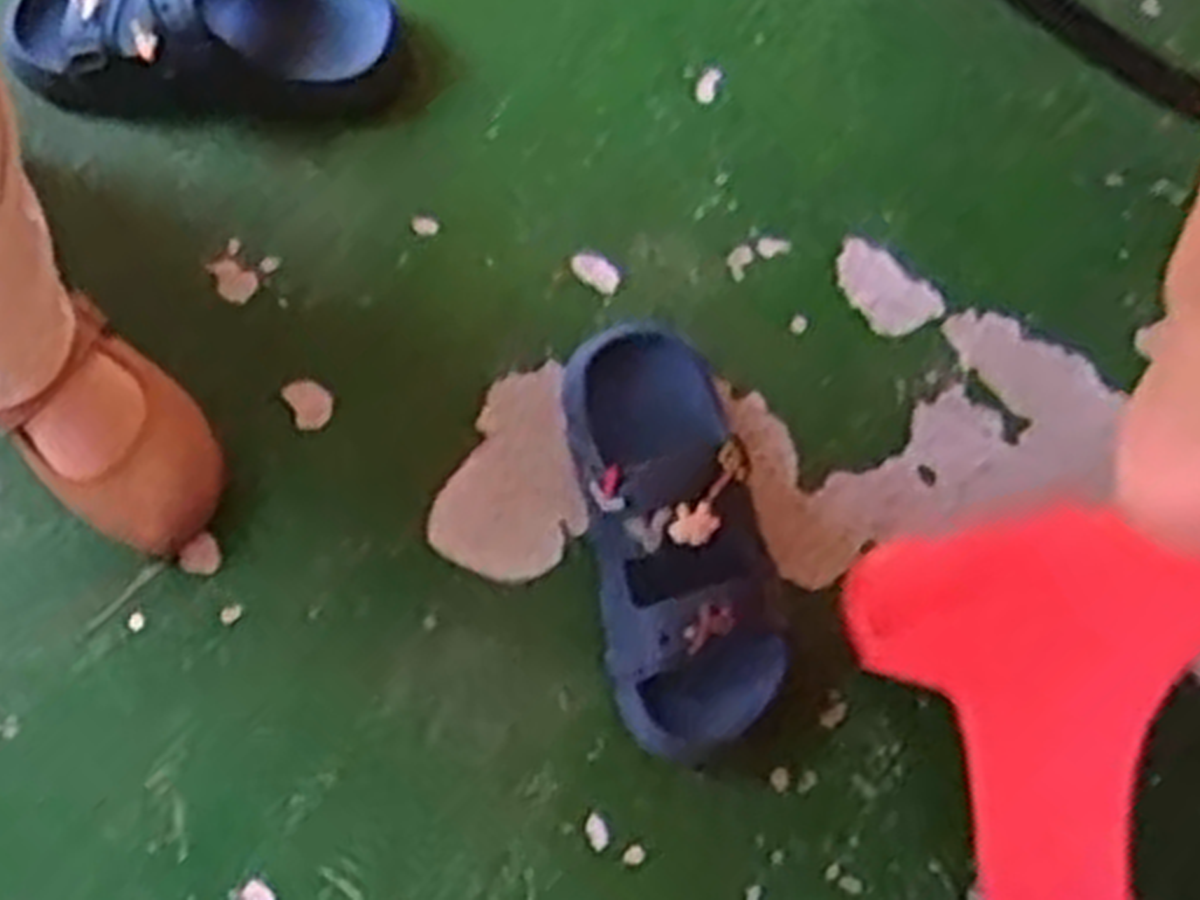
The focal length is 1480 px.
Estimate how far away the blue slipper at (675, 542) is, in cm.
82.8
